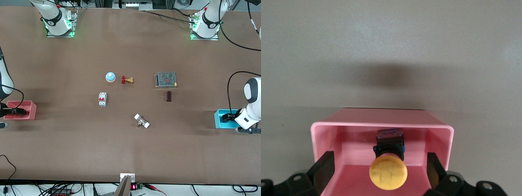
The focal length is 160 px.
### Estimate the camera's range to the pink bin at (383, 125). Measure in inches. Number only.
6.4

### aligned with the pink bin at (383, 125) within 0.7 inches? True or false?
false

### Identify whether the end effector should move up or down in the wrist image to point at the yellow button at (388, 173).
down

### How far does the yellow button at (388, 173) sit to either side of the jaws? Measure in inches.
right 0.3

